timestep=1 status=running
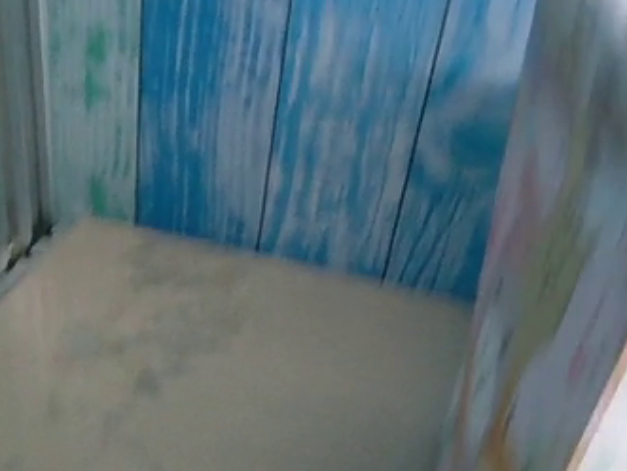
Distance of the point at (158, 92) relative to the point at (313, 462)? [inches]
approx. 10.8in
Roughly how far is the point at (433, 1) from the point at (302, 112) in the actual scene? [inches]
approx. 4.3in
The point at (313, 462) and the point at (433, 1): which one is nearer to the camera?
the point at (313, 462)
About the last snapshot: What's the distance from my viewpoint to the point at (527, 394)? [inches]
approx. 7.0in
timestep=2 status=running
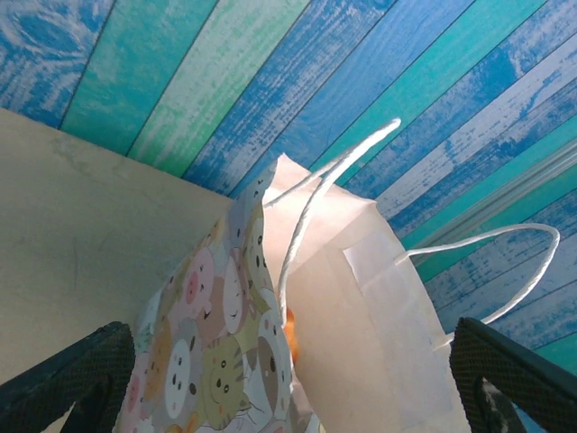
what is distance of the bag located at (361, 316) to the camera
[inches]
approx. 11.8in
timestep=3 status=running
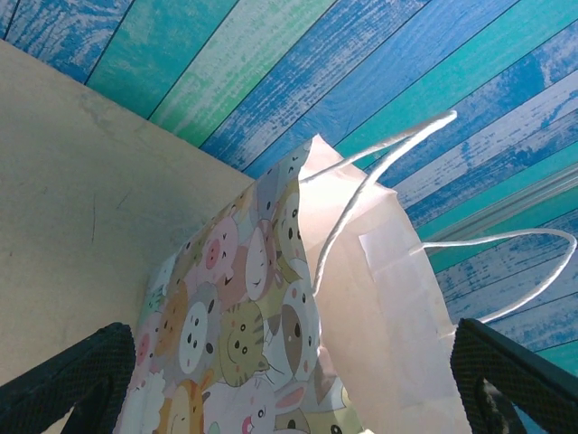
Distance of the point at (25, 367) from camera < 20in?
yes
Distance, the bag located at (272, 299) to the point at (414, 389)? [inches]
approx. 5.1in
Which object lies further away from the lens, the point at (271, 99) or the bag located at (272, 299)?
the point at (271, 99)
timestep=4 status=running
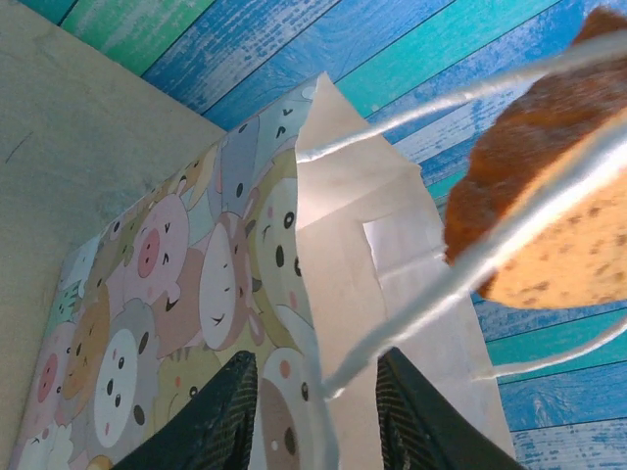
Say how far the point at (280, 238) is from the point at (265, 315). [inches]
approx. 1.0in
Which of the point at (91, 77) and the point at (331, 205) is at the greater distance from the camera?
the point at (91, 77)
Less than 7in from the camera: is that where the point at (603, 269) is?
yes
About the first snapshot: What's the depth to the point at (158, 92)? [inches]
approx. 20.2in
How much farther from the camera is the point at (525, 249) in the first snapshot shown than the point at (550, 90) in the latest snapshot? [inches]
4.2in
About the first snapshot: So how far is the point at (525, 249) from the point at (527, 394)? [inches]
approx. 2.0in
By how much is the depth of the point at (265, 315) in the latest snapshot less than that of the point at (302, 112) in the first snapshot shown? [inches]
14.8in
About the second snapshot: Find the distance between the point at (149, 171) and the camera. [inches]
approx. 21.6in
